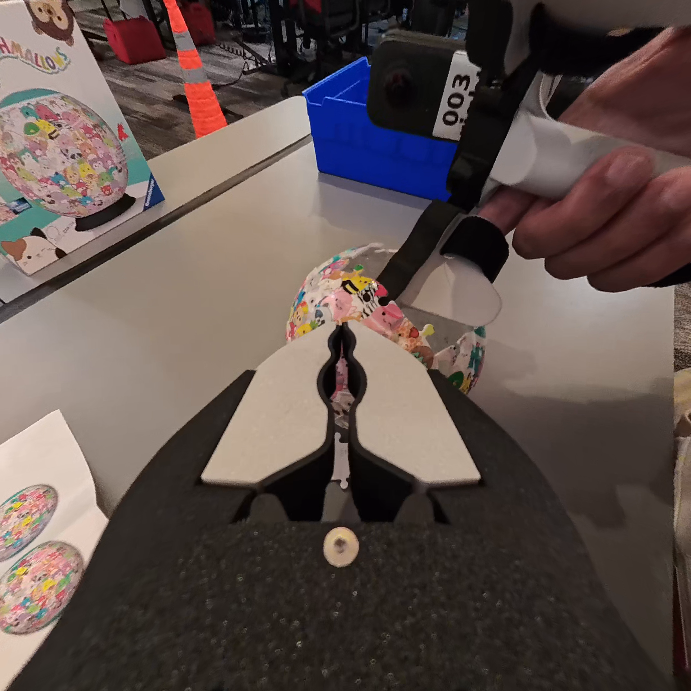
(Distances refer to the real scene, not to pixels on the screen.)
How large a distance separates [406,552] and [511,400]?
24.6 cm

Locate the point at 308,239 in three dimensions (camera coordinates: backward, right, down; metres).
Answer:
(-0.376, -0.048, -0.137)

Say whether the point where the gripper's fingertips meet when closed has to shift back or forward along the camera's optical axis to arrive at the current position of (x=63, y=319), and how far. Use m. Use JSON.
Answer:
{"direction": "forward", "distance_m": 0.154}

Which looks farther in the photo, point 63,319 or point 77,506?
point 63,319

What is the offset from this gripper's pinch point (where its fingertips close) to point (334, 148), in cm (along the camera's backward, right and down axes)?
(-28.9, -1.5, -28.4)

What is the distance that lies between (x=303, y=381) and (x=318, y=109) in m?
0.451

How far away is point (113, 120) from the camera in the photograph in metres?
0.335

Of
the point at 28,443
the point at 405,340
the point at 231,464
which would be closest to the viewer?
the point at 231,464

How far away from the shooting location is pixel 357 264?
161 mm

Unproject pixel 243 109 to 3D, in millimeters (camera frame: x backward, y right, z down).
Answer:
(-2391, -842, -1946)

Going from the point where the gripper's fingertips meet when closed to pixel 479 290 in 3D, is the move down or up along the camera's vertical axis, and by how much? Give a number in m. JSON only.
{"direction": "up", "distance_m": 0.019}

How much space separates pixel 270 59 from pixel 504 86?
419.1 cm

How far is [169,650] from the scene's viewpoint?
3.9cm

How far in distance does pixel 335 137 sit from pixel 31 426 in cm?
47.3

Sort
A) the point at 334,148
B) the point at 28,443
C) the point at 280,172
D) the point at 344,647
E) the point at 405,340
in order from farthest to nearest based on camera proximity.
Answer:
the point at 280,172 > the point at 334,148 > the point at 28,443 > the point at 405,340 > the point at 344,647

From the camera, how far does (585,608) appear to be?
0.045 meters

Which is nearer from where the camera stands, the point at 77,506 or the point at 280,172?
the point at 77,506

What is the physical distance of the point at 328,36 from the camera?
85.53 inches

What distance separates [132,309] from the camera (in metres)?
0.306

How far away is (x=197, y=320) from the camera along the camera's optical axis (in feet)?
0.977

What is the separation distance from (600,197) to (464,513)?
0.432ft

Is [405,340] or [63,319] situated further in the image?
[63,319]

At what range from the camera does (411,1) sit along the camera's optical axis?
3305 mm

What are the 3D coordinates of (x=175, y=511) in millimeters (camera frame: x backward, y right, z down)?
(-58, -34, 33)

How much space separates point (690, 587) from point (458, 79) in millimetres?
342

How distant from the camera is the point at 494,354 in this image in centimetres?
28.0

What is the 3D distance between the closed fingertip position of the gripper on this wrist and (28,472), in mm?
266
